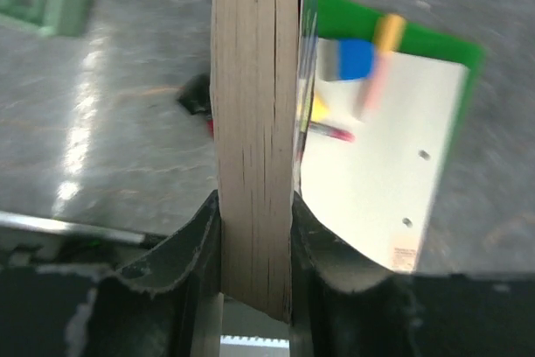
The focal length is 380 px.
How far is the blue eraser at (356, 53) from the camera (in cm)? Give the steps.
Physical size: about 4.1 cm
Edge pixels: (356, 38), (356, 79)
Apparent size = 79 - 38 = 41 px
Distance from the camera = focal length * physical size / apparent size = 380 * 4.1 / 41 = 38.0 cm
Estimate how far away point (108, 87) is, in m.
0.367
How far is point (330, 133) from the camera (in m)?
0.422
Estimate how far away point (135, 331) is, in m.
0.040
